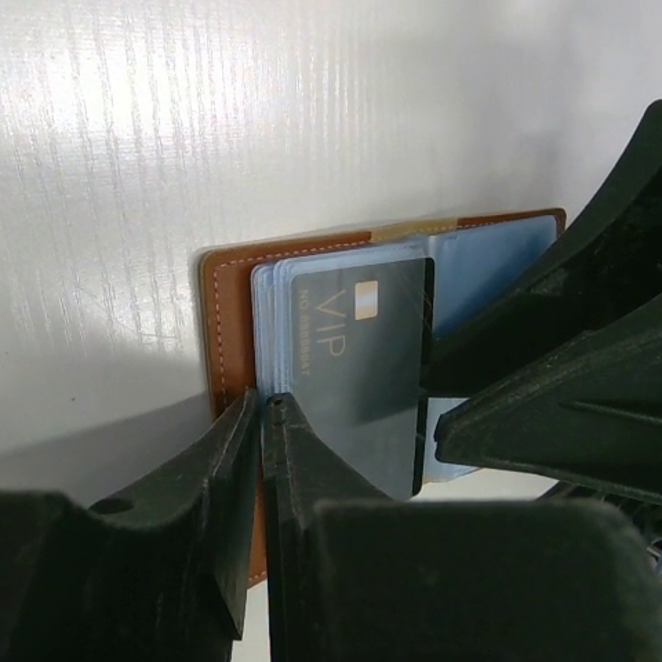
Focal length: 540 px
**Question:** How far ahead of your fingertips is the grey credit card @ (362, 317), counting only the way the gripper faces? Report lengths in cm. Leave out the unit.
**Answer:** 2.6

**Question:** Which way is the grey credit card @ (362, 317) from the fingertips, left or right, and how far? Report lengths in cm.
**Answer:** 3.0 right

